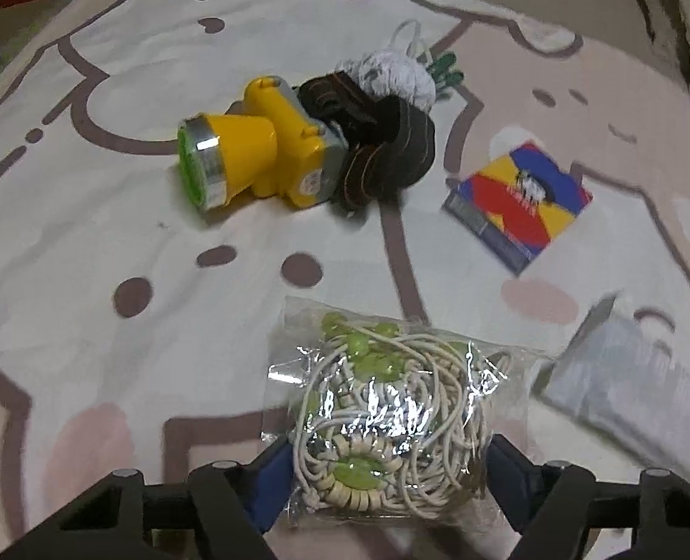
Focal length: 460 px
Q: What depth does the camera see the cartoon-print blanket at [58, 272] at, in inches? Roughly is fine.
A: 8 inches
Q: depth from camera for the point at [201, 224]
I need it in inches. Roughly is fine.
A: 9 inches
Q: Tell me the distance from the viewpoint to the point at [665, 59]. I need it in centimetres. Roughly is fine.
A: 56 centimetres
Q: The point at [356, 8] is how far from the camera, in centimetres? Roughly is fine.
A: 37 centimetres
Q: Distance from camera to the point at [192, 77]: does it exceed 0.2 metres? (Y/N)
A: Y
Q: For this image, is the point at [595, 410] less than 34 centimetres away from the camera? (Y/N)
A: Y
